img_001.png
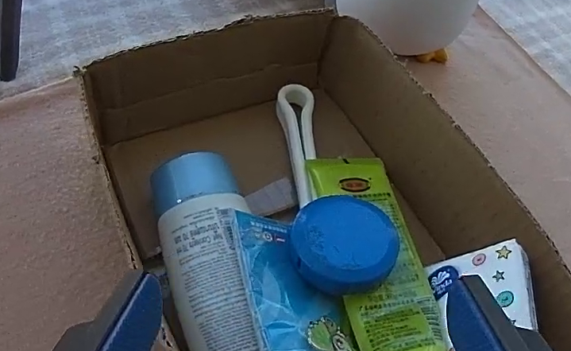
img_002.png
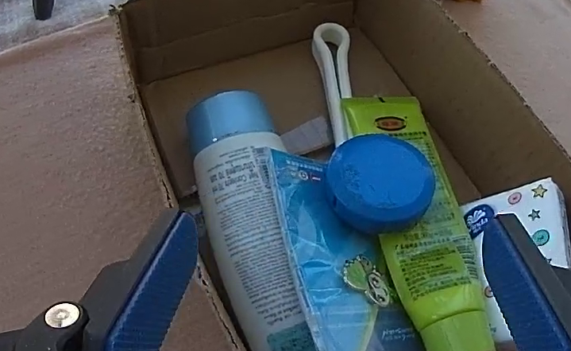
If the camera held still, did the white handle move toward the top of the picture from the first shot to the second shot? Yes
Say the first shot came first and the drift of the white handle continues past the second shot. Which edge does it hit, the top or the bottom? The top
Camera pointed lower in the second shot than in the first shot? Yes
